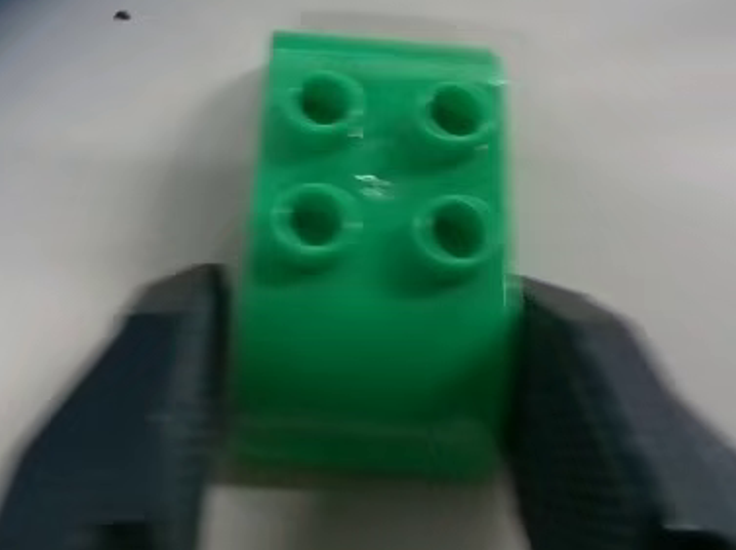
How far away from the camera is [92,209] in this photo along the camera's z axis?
4.35 inches

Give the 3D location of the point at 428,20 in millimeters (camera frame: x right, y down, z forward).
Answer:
(9, -41, 122)

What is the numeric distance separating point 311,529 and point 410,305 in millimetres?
29

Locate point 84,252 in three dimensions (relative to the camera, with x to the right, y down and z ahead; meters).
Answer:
(-0.041, -0.003, 0.107)

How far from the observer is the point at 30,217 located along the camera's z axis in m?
0.111

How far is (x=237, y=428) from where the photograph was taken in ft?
0.301

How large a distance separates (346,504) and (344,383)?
1.6 cm

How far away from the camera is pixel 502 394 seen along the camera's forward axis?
3.49 inches

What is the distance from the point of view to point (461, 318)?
0.088m

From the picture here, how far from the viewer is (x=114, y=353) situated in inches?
2.91

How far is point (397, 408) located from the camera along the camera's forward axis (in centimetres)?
8.8

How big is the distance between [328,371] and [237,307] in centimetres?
1.3

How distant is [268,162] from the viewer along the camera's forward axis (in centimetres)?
9.3

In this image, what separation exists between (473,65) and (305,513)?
61 millimetres

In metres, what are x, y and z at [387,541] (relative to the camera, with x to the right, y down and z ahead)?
(0.002, 0.031, 0.091)

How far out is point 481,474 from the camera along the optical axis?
0.096 metres

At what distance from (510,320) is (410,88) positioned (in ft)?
0.104
